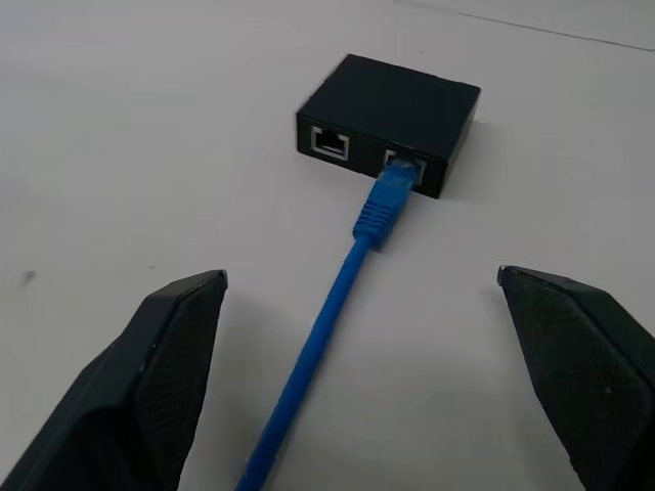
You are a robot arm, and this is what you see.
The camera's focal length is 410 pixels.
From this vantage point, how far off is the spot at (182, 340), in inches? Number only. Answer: 2.8
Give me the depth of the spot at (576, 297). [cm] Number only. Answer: 7.3
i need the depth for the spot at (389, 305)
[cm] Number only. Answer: 11.7
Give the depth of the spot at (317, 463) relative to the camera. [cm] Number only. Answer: 9.3
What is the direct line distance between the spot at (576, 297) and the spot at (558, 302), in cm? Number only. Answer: 0.4
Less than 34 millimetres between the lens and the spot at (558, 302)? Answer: no
